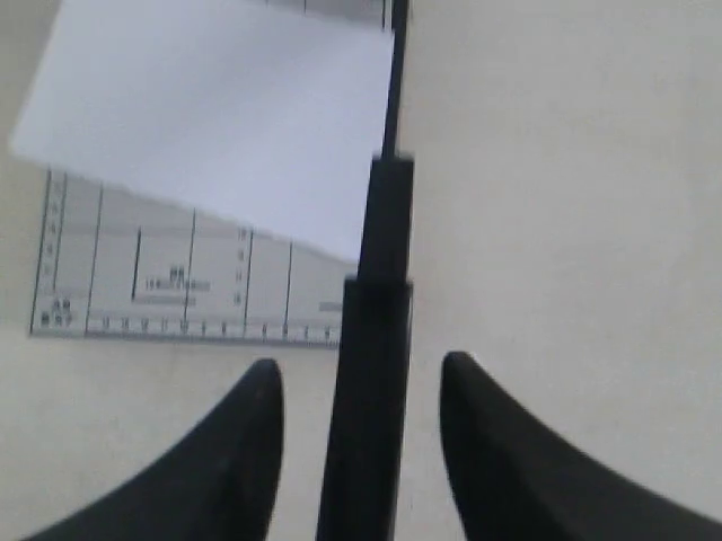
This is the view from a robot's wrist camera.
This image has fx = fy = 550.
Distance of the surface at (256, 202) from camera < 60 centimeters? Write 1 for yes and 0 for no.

1

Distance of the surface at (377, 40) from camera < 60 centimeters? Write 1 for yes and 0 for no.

1

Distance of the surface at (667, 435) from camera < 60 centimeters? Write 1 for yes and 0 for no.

1

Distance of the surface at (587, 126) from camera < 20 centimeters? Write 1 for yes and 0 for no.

0

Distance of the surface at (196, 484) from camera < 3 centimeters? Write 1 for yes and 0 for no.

0

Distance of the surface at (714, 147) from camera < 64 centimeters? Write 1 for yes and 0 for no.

1

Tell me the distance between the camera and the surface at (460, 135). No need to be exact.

30 centimeters

